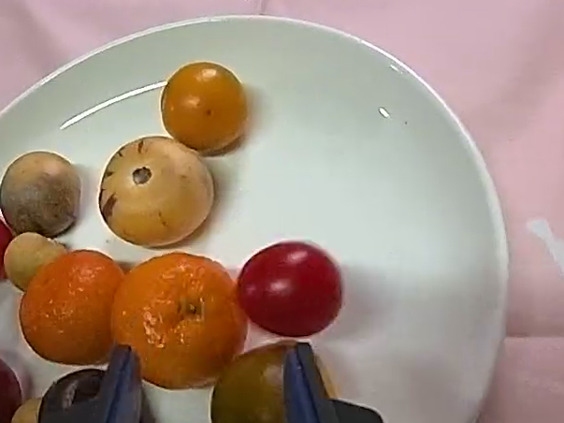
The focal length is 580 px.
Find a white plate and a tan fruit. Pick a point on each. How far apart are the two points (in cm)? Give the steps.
White plate: pixel (354, 160), depth ≈ 23.3 cm
Tan fruit: pixel (156, 194), depth ≈ 22.0 cm
Offset in the image plane ≈ 8.1 cm
Depth offset = 23.3 − 22.0 = 1.3 cm
Total distance = √(offset in the image plane² + depth offset²) = √(8.1² + 1.3²) = 8.2 cm
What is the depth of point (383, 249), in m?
0.211
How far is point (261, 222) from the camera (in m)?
0.236
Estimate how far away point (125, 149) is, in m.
0.234
